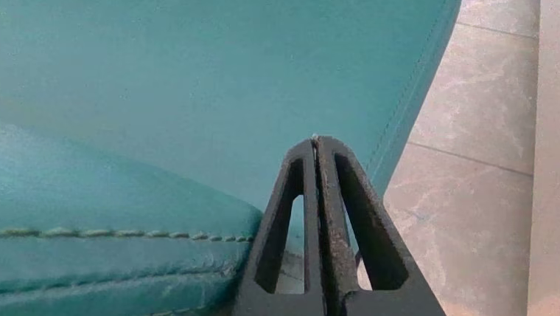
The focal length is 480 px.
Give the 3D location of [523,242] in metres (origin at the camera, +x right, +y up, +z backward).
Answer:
(0.488, -0.169, -0.940)

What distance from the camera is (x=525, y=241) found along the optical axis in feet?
3.096

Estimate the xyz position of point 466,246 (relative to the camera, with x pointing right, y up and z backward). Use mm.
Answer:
(376, -179, -950)

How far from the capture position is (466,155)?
1102mm

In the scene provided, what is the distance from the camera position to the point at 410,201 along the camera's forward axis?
1029 millimetres

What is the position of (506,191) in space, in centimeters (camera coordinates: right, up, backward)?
(49.1, -7.2, -101.9)

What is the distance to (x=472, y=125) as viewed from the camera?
3.681ft

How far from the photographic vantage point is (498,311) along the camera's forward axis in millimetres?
860

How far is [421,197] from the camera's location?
1032mm

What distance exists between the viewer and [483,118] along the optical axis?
1.127 m

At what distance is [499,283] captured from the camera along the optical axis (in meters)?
0.894

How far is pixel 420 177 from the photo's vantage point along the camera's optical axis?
1.064 m
